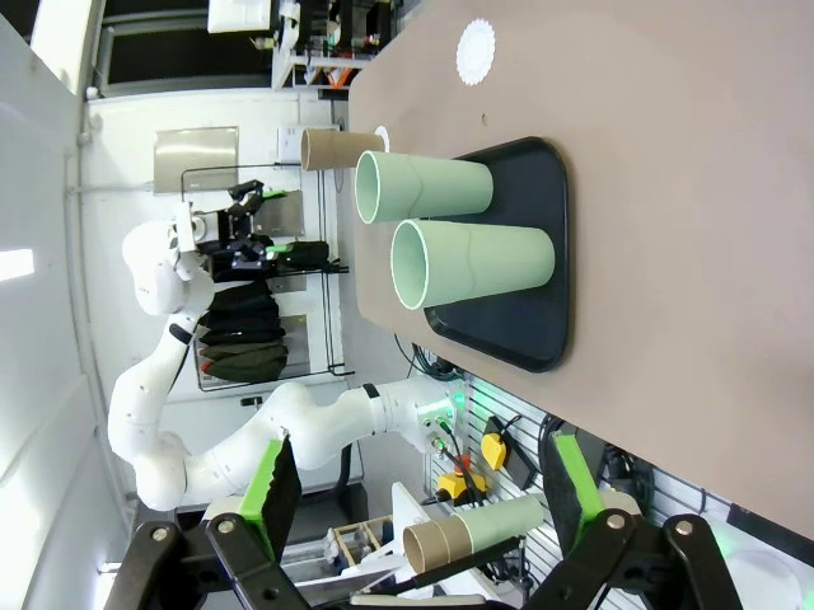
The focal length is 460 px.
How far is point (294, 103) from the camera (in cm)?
386.4
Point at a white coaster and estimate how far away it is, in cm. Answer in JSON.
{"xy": [476, 45], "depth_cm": 54.5}
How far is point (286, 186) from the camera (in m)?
3.961
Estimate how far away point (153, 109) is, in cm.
346.6
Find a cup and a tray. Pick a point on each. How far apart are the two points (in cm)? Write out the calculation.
Cup: at (400, 187), depth: about 49.9 cm
Tray: at (518, 329), depth: about 55.3 cm
Offset in the image plane: about 21.4 cm
Depth offset = 55.3 - 49.9 = 5.4 cm
Straight-line distance = sqrt(offset in the image plane^2 + depth offset^2) = sqrt(21.4^2 + 5.4^2) = 22.1 cm
